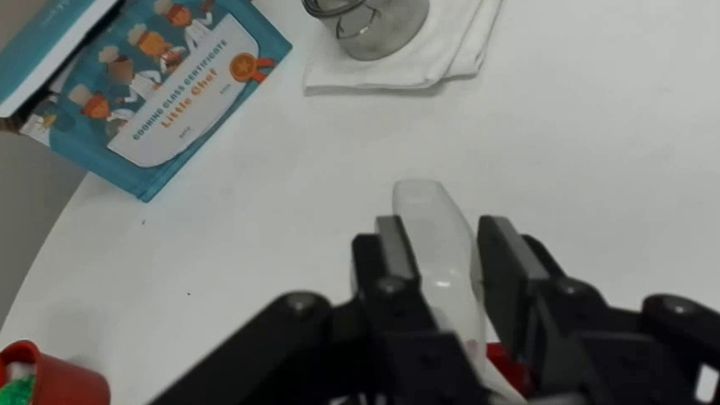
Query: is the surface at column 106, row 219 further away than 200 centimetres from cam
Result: no
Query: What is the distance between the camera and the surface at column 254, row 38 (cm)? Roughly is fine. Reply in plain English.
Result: I'd say 62 centimetres.
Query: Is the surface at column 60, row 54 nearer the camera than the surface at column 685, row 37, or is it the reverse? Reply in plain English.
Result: Looks like the surface at column 685, row 37.
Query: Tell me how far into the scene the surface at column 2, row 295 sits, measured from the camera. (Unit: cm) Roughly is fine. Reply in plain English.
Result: Somewhere near 89 centimetres.
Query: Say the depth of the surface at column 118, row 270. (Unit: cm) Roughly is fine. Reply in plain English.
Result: Somewhere near 63 centimetres.
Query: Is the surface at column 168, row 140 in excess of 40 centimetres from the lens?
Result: yes
